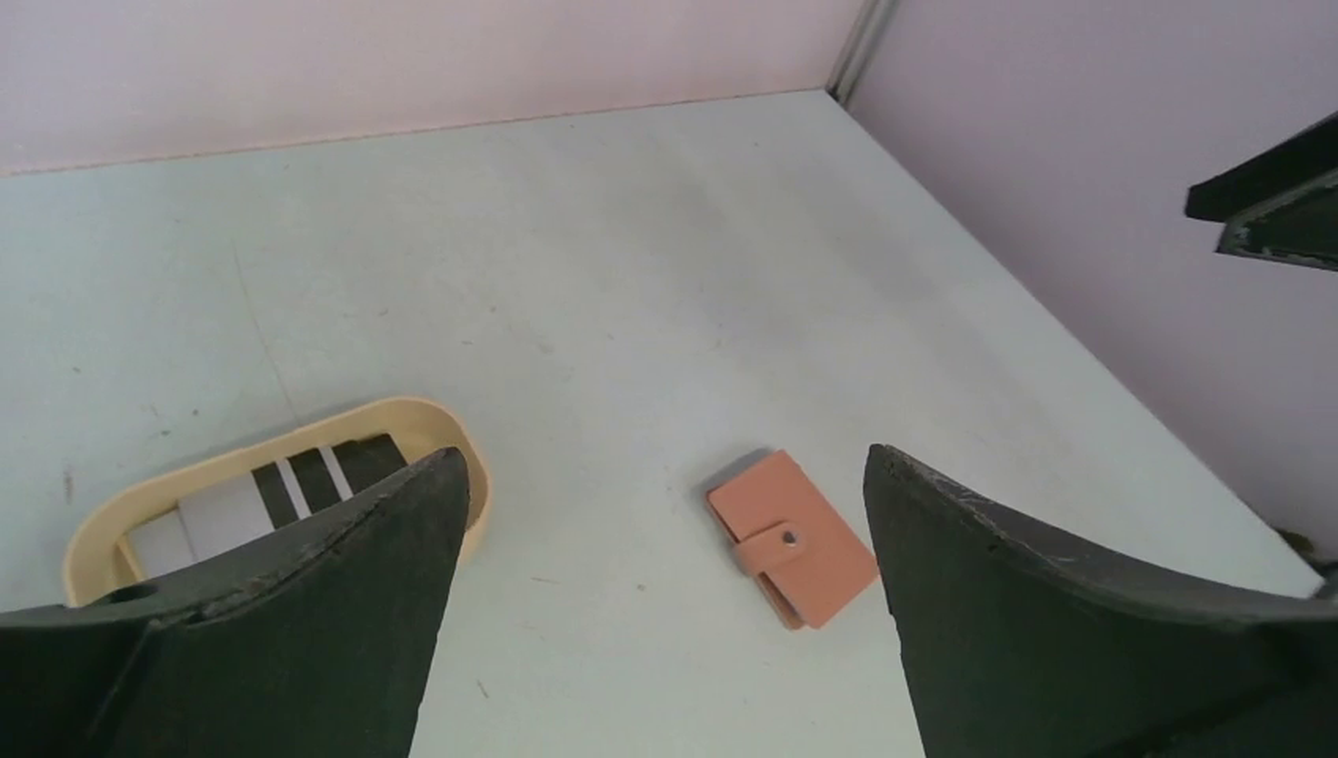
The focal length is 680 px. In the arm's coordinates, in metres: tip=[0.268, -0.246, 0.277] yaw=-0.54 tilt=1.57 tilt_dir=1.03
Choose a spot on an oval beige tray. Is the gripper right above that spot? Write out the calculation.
Oval beige tray: pixel (420, 425)
Spot straight below the gripper: (537, 731)
Offset right in the image ≈ -0.092 m
Offset up in the image ≈ 0.158 m
Image right, in the arm's axes = (cos(yaw), sin(yaw)) = (cos(-0.54), sin(-0.54)) = (0.858, -0.514)
Image up, in the arm's axes = (-sin(yaw), cos(yaw)) = (0.514, 0.858)
Move = offset right * image right + offset up * image up = -0.092 * (0.858, -0.514) + 0.158 * (0.514, 0.858) = (0.002, 0.183) m
New position = tip + move = (0.268, -0.246) + (0.002, 0.183) = (0.270, -0.063) m
Distance to move = sqrt(0.002^2 + 0.183^2) = 0.183 m
Lined up (within 0.02 m)? 0.183 >= 0.02, so no
